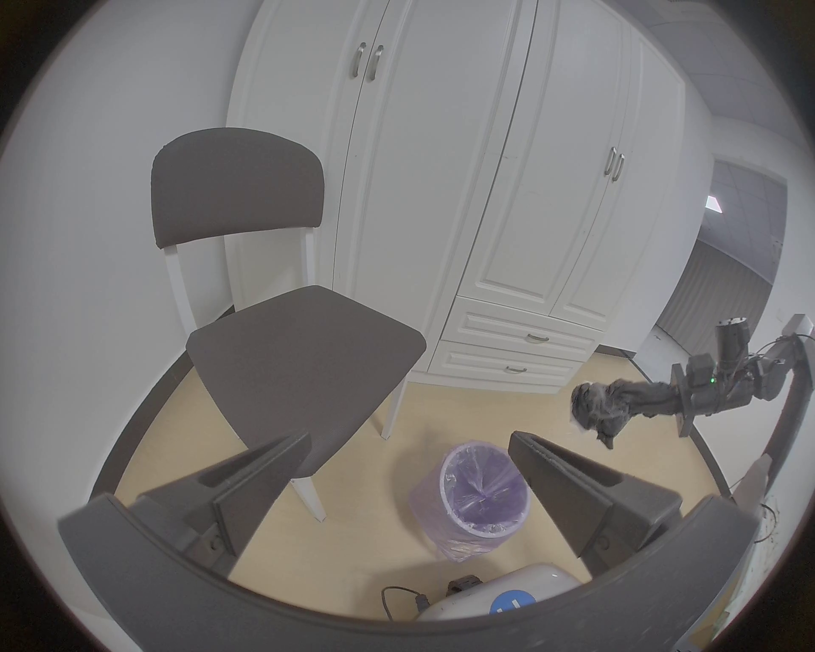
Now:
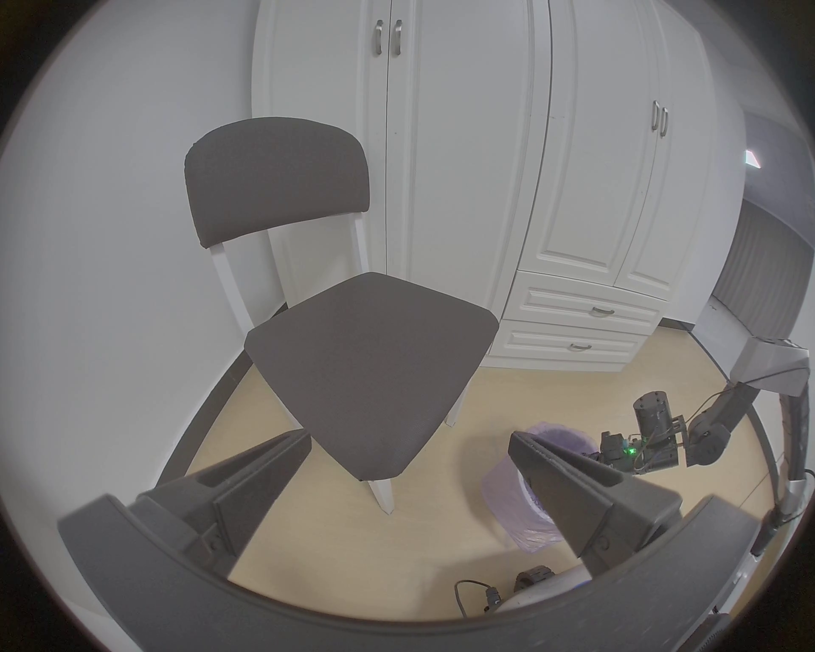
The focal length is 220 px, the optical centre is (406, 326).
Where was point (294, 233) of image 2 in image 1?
[248, 238]
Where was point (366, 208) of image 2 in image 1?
[317, 224]
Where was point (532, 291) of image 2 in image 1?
[470, 316]
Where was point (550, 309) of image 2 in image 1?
[486, 333]
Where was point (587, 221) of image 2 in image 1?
[526, 255]
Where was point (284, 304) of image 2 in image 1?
[231, 308]
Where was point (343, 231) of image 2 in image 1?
[294, 244]
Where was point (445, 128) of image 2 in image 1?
[402, 158]
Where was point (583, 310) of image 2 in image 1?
[519, 336]
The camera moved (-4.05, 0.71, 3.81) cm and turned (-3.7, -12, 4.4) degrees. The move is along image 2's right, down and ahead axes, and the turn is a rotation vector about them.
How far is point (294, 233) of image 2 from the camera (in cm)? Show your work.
In image 1: (248, 238)
Lens distortion: too large to triangulate
Estimated depth ≈ 60.6 cm
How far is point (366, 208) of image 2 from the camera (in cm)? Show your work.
In image 1: (317, 224)
Lens distortion: too large to triangulate
Estimated depth ≈ 50.6 cm
